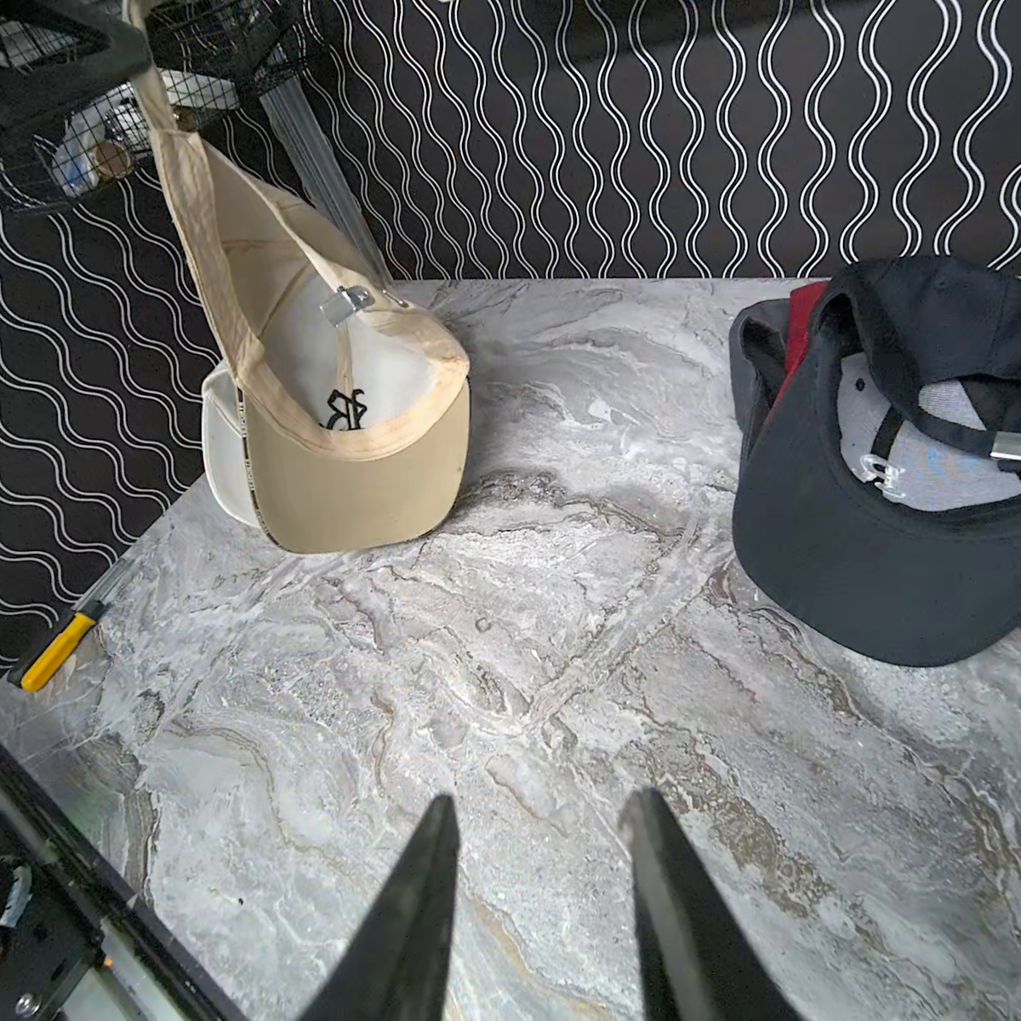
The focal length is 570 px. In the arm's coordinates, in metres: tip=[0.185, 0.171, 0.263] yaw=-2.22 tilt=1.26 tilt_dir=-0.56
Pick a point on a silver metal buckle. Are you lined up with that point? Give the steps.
Silver metal buckle: pixel (1014, 444)
Where the gripper would land if lowered vertically: (699, 1012)
Offset right in the picture ~ 0.233 m
Offset up in the picture ~ 0.234 m
Picture right, in the arm's axes = (cos(yaw), sin(yaw)) = (cos(-2.22), sin(-2.22)) = (-0.605, -0.797)
Picture up, in the arm's axes = (-sin(yaw), cos(yaw)) = (0.797, -0.605)
Move = offset right * picture right + offset up * picture up = 0.233 * (-0.605, -0.797) + 0.234 * (0.797, -0.605) = (0.046, -0.327) m
New position = tip + move = (0.185, 0.171) + (0.046, -0.327) = (0.231, -0.156) m
Length of the move = sqrt(0.046**2 + (-0.327)**2) = 0.330 m
Lined up (within 0.02 m)? 0.330 >= 0.02, so no
